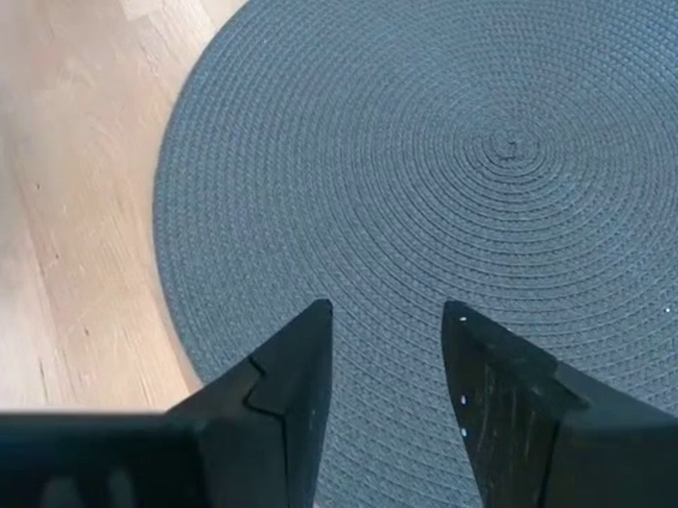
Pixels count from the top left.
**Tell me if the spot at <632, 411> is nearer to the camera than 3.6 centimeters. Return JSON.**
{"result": false}

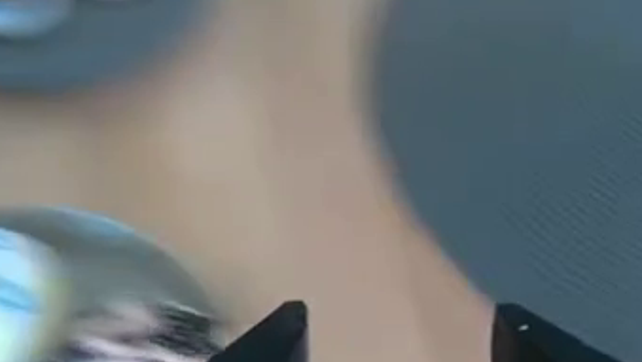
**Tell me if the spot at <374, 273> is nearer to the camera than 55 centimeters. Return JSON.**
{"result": true}

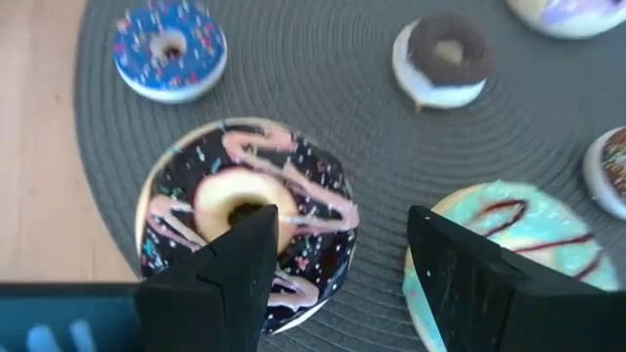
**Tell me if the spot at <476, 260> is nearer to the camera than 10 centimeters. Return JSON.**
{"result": true}

